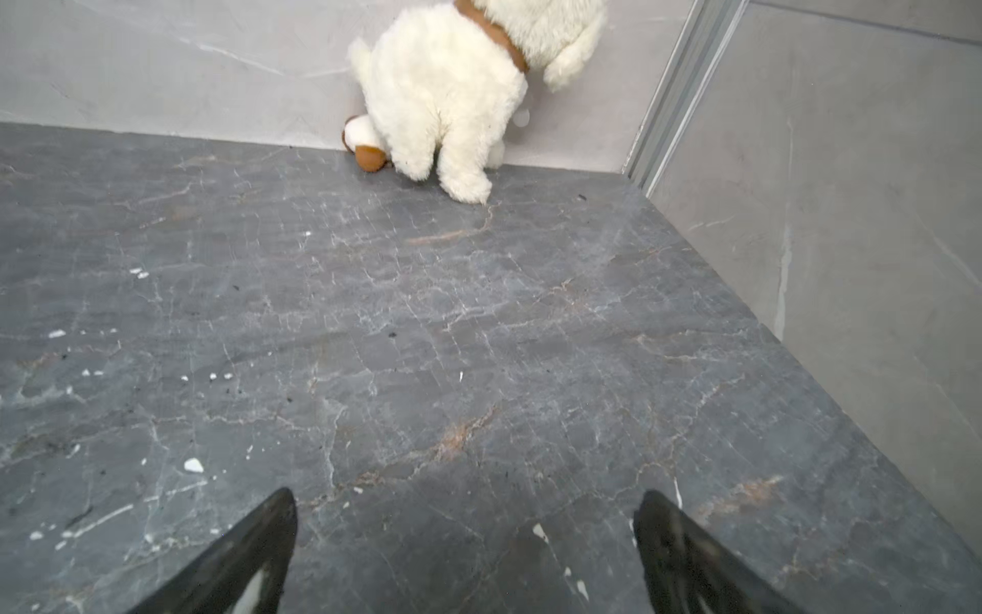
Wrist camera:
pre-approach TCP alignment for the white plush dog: Left: 2.8 cm; up: 12.2 cm.
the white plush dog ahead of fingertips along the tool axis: 27.3 cm.
